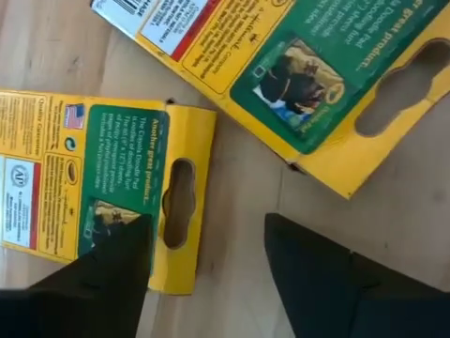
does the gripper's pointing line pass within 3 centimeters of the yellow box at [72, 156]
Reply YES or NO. NO
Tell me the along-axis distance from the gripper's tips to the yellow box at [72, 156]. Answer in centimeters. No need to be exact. 2 centimeters
